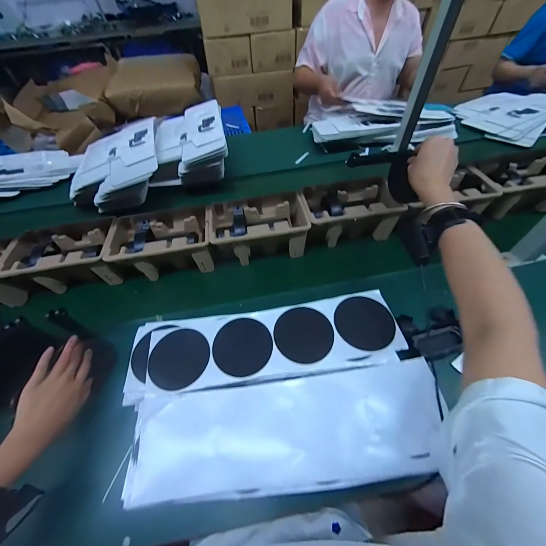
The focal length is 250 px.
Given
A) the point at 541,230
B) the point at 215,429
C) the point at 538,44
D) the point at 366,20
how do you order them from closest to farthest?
the point at 215,429
the point at 541,230
the point at 366,20
the point at 538,44

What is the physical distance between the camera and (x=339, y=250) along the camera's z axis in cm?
69.4

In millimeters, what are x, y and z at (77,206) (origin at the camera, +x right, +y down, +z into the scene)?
(-693, -235, 855)

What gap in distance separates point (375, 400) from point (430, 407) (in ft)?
0.208

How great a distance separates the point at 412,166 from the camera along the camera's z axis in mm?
439

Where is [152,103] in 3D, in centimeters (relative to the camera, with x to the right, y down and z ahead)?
(-74.0, -103.7, 147.7)

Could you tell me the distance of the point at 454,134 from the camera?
0.925 metres

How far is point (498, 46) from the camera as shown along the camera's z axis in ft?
5.620

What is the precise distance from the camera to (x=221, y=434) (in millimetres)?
338

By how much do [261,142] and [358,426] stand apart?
1.009 m

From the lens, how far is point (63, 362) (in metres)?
0.411

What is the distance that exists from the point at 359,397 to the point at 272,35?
1.808 meters

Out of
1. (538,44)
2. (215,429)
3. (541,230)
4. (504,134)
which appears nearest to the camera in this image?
(215,429)

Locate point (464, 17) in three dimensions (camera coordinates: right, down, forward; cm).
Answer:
(127.7, -170.7, 163.8)

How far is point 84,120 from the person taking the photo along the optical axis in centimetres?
146.1

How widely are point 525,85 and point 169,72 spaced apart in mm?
1931

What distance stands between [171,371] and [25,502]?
0.225 meters

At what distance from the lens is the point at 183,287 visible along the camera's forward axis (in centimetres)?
65.6

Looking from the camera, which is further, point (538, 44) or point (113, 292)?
point (538, 44)

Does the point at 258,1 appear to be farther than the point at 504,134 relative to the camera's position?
Yes

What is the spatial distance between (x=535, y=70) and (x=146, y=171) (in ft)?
5.875

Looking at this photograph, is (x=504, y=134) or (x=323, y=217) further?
(x=504, y=134)

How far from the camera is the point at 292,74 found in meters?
1.498
